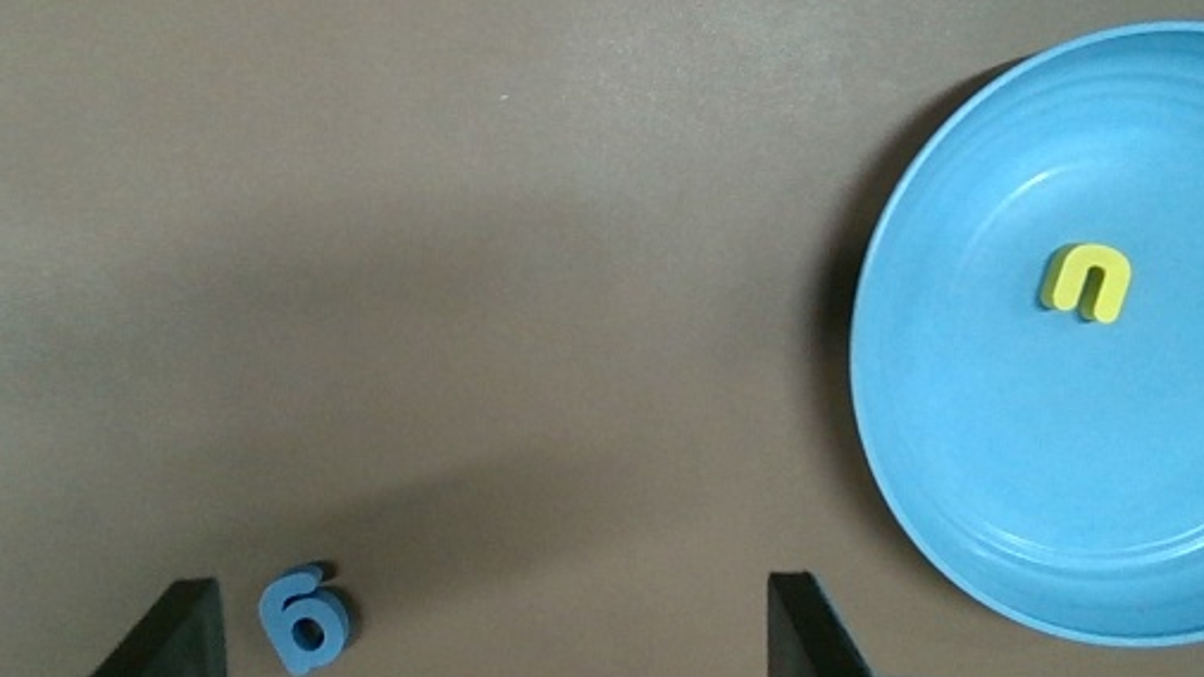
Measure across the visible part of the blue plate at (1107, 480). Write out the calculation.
Physical size ~ 18.8 cm
Opposite edges: (1083, 39), (1083, 640)
Size in the image = 640 - 39 = 601 px
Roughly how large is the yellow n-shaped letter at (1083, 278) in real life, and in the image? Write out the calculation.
Physical size ~ 2.5 cm
Opposite edges: (1050, 268), (1125, 291)
Size in the image = sqrt((1125 - 1050)**2 + (291 - 268)**2) = 78 px
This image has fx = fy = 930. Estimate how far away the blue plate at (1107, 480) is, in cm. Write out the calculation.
Distance = focal length * physical size / size in the image = 930 * 18.8 / 601 = 29.1 cm
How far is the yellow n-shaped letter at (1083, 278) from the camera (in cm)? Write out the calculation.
Distance = focal length * physical size / size in the image = 930 * 2.5 / 78 = 29.8 cm
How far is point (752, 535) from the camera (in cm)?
31.2
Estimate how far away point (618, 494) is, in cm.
30.9
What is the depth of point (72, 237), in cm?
29.6
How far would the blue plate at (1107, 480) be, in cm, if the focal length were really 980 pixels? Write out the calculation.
Distance = focal length * physical size / size in the image = 980 * 18.8 / 601 = 30.7 cm
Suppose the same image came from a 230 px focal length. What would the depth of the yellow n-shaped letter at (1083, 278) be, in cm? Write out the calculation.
Distance = focal length * physical size / size in the image = 230 * 2.5 / 78 = 7.4 cm
